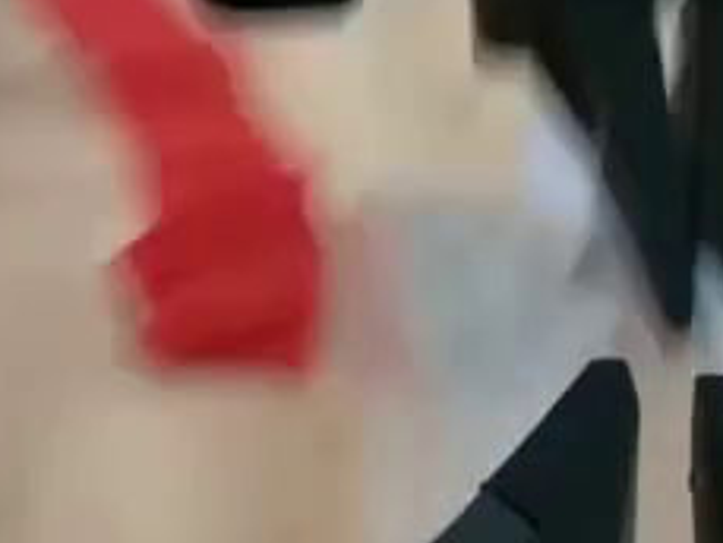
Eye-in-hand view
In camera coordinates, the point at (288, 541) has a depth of 25.9 cm.
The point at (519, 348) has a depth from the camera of 31.6 cm.
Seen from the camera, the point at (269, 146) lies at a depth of 35.8 cm.
